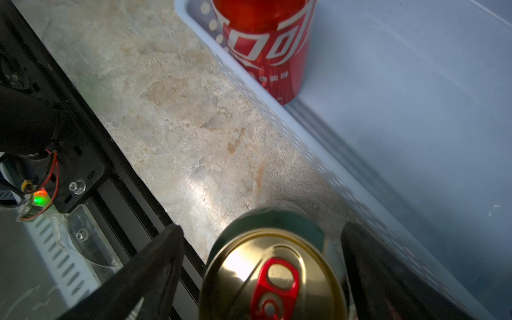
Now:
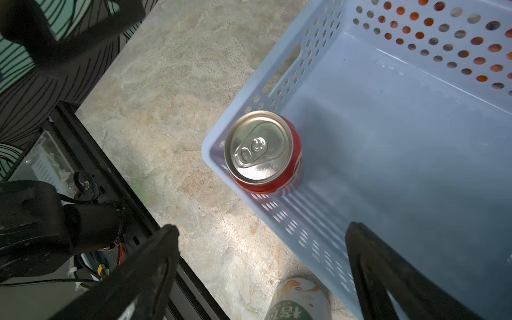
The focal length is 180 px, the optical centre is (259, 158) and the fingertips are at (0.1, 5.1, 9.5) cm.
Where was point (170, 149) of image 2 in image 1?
[135, 48]
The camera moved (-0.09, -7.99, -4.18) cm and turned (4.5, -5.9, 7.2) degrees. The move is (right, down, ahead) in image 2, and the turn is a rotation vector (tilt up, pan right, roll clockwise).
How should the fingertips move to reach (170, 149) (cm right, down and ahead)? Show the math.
In image 1: (135, 48)
Lens distortion: small, but non-square pixels can throw off triangulation
Estimated depth ≈ 30.1 cm
Right of the camera ≈ -15.0 cm
Down from the camera ≈ -1.4 cm
Offset = (right, down, depth) - fingertips = (-15.0, -1.4, 30.1) - (0.1, 5.1, 9.5) = (-15.1, -6.5, 20.6) cm
Would the fingertips close on that exact spot? no
